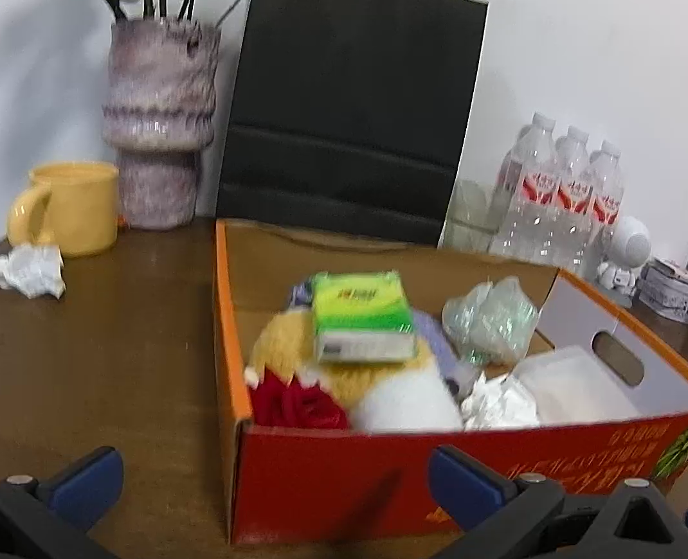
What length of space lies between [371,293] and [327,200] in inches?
11.26

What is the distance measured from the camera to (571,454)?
0.666 ft

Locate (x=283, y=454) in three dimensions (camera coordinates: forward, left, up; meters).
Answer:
(0.154, 0.020, -0.059)

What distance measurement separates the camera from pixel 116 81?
445 mm

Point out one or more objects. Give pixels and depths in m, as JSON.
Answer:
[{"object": "yellow mug", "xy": [74, 207], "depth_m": 0.398}, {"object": "orange-red cardboard box", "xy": [344, 480], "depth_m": 0.168}, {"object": "black paper bag", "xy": [350, 108], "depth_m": 0.496}, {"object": "green tissue pack", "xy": [363, 317], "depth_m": 0.237}, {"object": "white tub", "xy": [575, 384], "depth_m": 0.282}, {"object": "crumpled paper ball", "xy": [498, 403], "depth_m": 0.270}]

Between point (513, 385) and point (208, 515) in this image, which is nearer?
point (208, 515)

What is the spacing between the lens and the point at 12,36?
495 millimetres

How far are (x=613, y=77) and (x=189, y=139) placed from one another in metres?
0.620

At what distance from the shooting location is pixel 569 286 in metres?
0.434

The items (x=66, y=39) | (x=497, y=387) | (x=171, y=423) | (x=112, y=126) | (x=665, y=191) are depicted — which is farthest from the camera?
(x=665, y=191)

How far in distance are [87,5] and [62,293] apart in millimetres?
433

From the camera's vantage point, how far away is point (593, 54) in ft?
1.949

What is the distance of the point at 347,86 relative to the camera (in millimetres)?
488

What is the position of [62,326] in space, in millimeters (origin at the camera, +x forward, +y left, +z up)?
(300, 200, -30)

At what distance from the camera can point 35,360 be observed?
258 millimetres

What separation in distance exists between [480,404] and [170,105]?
0.411 m

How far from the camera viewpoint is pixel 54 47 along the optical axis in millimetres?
515

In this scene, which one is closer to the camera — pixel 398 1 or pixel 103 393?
pixel 103 393
